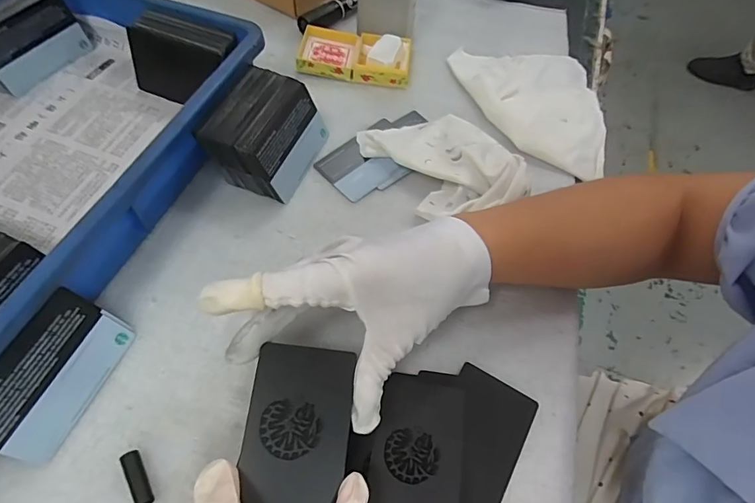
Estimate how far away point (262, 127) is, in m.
0.323
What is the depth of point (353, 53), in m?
0.419
